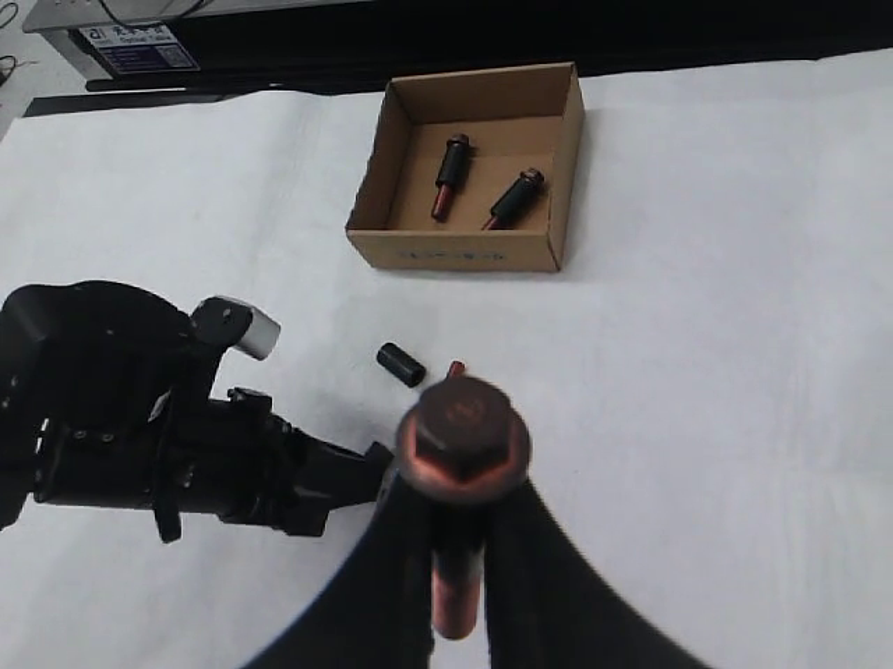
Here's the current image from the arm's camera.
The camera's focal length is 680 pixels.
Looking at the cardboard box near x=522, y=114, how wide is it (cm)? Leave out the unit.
16.1
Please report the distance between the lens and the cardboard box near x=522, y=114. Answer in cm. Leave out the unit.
57.4
